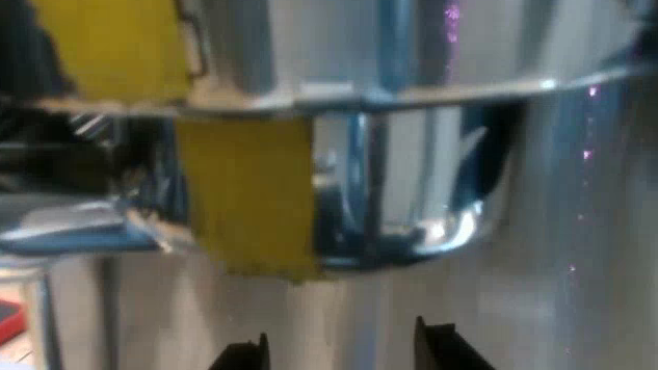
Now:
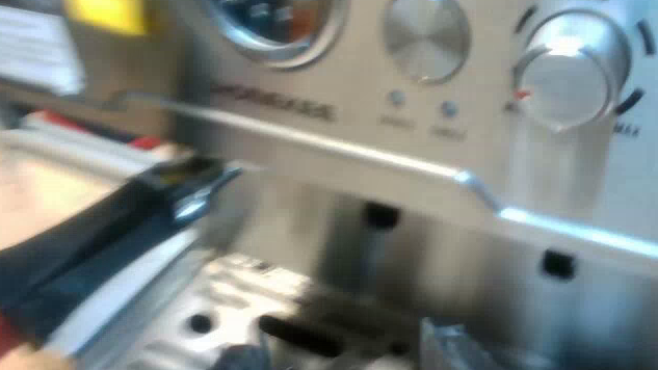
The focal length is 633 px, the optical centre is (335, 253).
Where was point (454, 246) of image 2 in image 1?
out of view
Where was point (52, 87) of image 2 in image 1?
out of view
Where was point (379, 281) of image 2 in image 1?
out of view
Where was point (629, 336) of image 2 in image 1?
out of view
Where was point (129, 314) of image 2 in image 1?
out of view
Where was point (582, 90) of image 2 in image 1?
out of view
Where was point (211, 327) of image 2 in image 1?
out of view
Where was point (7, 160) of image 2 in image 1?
out of view
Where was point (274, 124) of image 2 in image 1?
out of view
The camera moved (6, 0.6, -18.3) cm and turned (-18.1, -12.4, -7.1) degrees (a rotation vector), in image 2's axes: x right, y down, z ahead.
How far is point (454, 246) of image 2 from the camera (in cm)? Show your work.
Same point in image 1: out of view, so can't triangulate
Estimated depth ≈ 33.3 cm
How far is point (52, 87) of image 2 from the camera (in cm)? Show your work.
Same point in image 1: out of view, so can't triangulate
Estimated depth ≈ 21.2 cm
